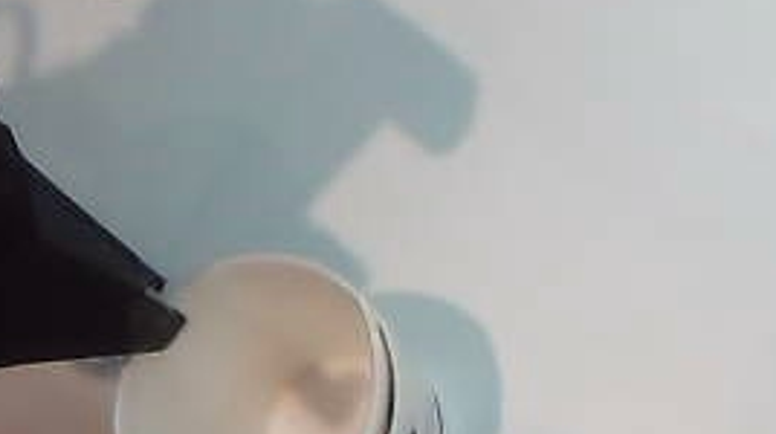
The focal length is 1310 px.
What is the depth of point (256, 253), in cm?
46.4
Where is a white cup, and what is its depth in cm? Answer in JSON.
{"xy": [285, 418], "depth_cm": 42.1}
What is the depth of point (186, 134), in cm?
48.4
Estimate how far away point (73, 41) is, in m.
0.506
